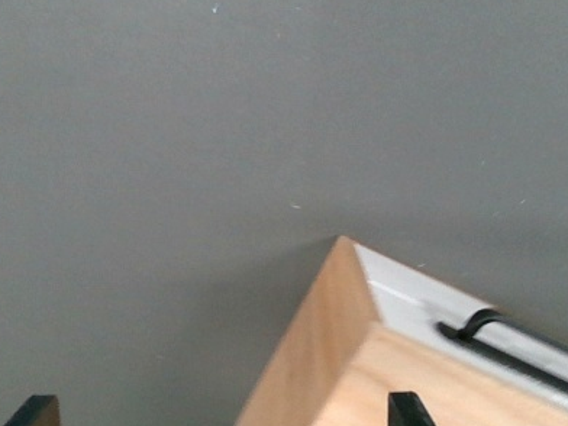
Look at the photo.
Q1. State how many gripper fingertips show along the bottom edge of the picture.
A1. Two

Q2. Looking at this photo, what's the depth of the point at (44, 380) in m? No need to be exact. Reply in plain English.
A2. The depth of the point at (44, 380) is 0.63 meters.

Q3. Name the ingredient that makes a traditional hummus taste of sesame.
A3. Tahini

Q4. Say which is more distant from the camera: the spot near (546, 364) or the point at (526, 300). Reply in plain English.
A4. Between the point at (526, 300) and the spot near (546, 364), the one that lies farther from the camera is the point at (526, 300).

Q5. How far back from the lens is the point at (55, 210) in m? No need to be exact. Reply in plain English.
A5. In camera coordinates, the point at (55, 210) has a depth of 0.58 meters.

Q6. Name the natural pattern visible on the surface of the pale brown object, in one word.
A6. Woodgrain

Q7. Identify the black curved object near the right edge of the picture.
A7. A handle

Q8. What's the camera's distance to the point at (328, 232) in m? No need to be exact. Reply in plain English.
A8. The distance from the camera to the point at (328, 232) is 0.59 meters.

